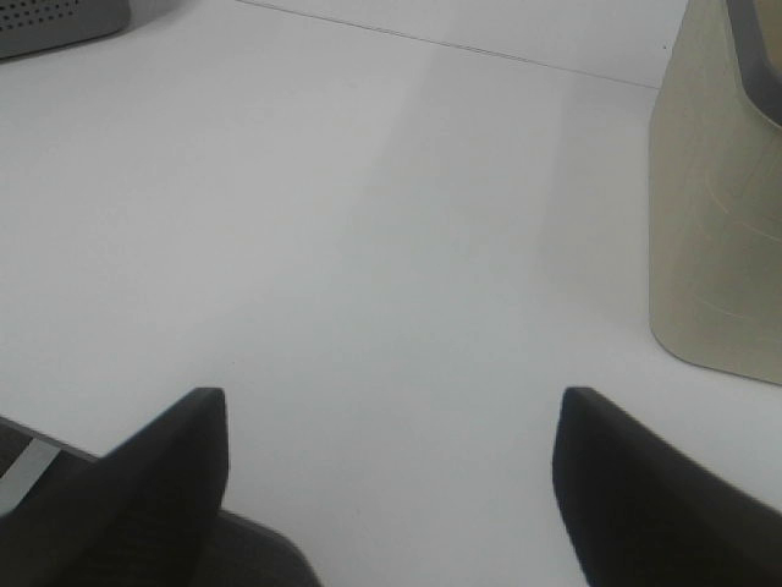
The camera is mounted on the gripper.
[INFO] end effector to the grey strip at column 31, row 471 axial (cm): 19.6
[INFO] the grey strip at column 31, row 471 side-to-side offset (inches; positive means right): -8.1
